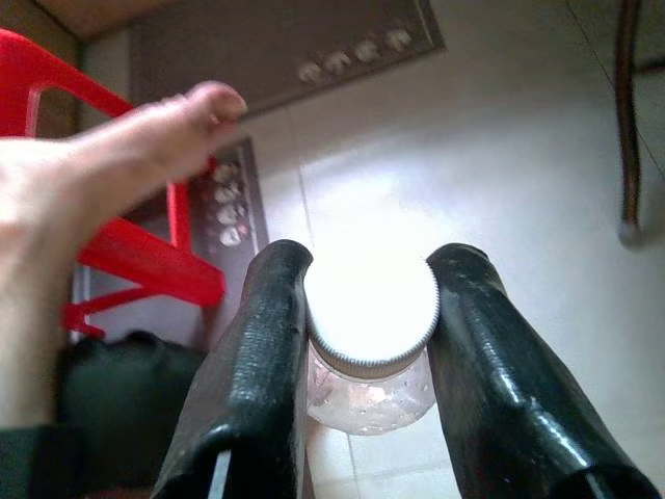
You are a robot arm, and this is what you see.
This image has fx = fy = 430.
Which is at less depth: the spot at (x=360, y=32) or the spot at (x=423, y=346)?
the spot at (x=423, y=346)
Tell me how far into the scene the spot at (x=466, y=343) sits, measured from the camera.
2.6 in
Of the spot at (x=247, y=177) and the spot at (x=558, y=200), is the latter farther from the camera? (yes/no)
no
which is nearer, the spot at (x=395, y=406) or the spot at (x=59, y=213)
the spot at (x=395, y=406)
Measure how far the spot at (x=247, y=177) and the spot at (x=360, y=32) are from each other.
16.3 in
